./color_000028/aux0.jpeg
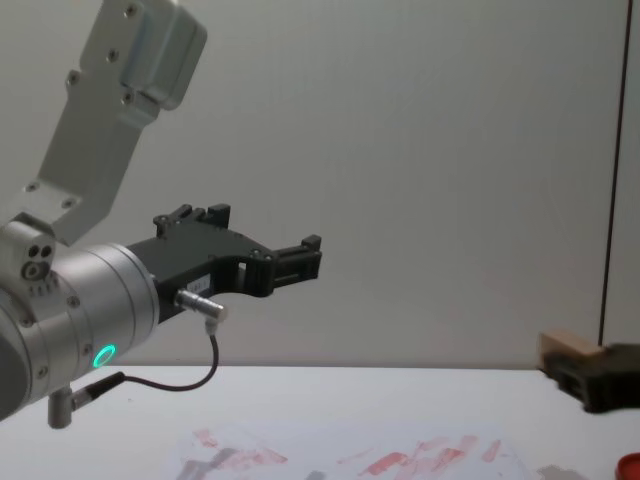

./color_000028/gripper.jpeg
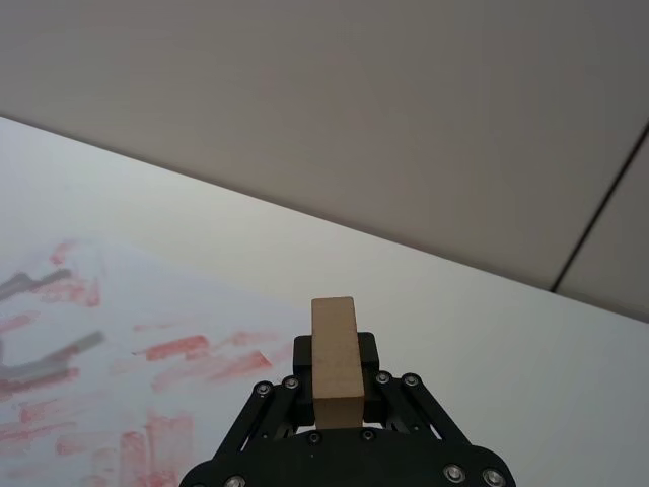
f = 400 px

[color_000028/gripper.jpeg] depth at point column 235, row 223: 407 mm.
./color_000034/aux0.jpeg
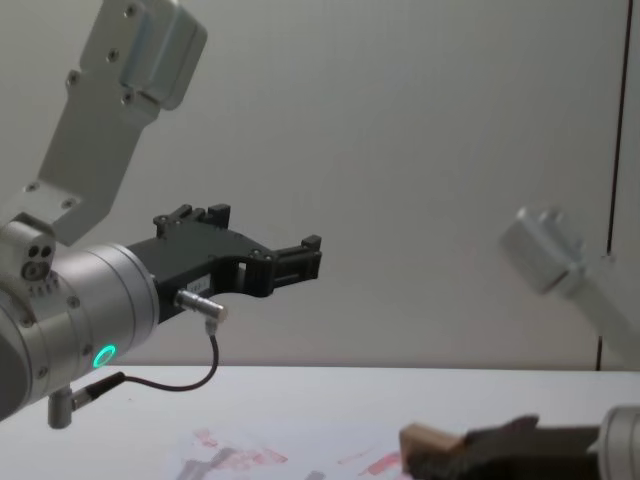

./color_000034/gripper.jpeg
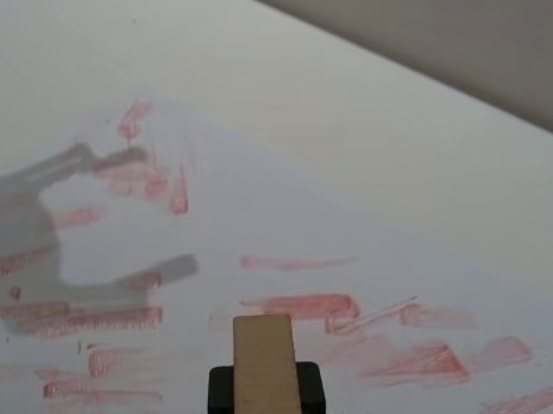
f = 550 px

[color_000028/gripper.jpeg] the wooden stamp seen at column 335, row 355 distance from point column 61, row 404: 209 mm.
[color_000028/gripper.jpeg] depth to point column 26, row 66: 488 mm.
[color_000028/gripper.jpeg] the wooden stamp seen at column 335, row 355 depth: 146 mm.
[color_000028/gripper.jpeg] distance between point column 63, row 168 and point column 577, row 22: 509 mm.
